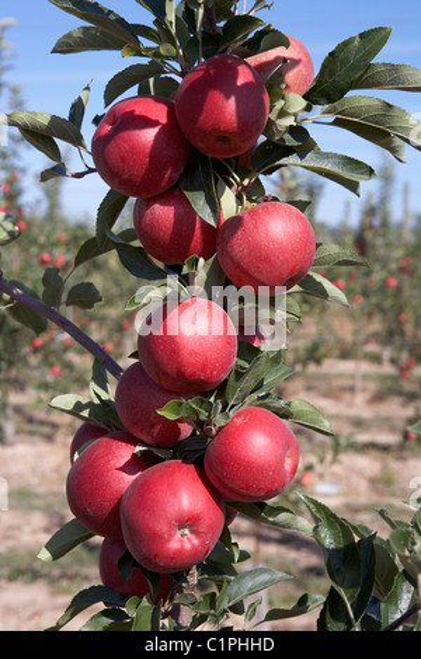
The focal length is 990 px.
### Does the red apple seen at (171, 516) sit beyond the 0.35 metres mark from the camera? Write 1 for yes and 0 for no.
1

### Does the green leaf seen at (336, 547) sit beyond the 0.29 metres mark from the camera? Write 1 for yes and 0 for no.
1

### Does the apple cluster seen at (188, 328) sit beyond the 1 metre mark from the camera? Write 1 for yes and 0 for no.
0

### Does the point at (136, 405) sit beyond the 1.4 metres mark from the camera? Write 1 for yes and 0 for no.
0

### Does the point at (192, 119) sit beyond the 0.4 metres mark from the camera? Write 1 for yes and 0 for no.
1

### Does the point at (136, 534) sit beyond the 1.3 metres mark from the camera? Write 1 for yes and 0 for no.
0

